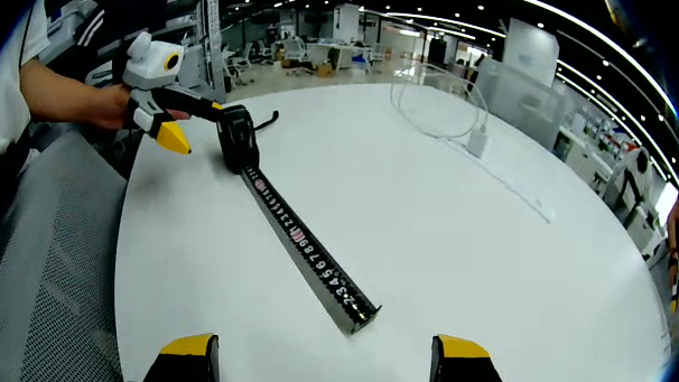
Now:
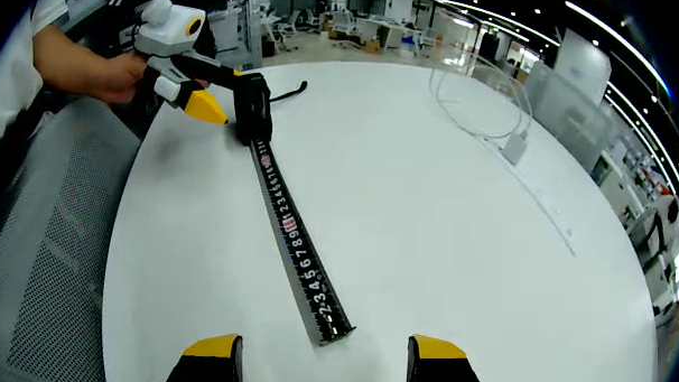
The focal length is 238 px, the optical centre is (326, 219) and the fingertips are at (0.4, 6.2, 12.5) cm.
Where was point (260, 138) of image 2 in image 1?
[249, 165]
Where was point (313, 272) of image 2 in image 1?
[329, 271]
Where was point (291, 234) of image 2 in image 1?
[301, 243]
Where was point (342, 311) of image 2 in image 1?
[364, 298]
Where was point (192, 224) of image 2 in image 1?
[198, 249]
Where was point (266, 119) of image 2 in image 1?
[252, 148]
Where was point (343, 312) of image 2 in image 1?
[366, 298]
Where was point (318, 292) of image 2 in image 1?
[339, 287]
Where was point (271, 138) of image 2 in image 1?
[259, 164]
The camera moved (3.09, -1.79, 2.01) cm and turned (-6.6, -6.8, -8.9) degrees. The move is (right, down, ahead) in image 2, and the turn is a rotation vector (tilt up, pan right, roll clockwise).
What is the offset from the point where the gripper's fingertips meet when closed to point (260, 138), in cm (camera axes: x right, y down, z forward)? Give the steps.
Match in image 1: (249, 165)
Lens distortion: small
Corrected for the turn = (249, 165) rotated by (6.6, 6.8, 8.9) degrees = (288, 128)
Shift in x = 288 − 260 = 28 px
Pixels from centre = 288 − 326 = -38 px
Depth = (focal length × move right − pixels from centre × move ahead) / shift = (238 × 3.09 − (-38) × 2.01) / 28 = (735.42 − (-76.38)) / 28 = 811.8 / 28 = 29.0 cm
Right of the camera ≈ -8.6 cm
Down from the camera ≈ -10.7 cm
From the fingertips = (right, down, depth) − fingertips = (-8.6, -10.7, 29.0) − (0.4, 6.2, 12.5) = (-9.0, -16.9, 16.5) cm
Between the fingers? no
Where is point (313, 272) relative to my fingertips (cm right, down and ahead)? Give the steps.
Match in image 1: (329, 271)
Lens distortion: small
Corrected for the turn = (329, 271) rotated by (6.6, 6.8, 8.9) degrees = (351, 245)
Shift in x = 351 − 313 = 38 px
Pixels from centre = 351 − 326 = 25 px
Depth = (focal length × move right − pixels from centre × move ahead) / shift = (238 × 3.09 − 25 × 2.01) / 38 = (735.42 − 50.25) / 38 = 685.17 / 38 = 18.0 cm
Right of the camera = (x − centre x) × depth / focal length = (313 − 326) × 18.0 / 238 = -1.0 cm
Down from the camera = (y − centre y) × depth / focal length = (272 − 219) × 18.0 / 238 = 4.0 cm
From the fingertips = (right, down, depth) − fingertips = (-1.0, 4.0, 18.0) − (0.4, 6.2, 12.5) = (-1.4, -2.2, 5.5) cm
Between the fingers? no
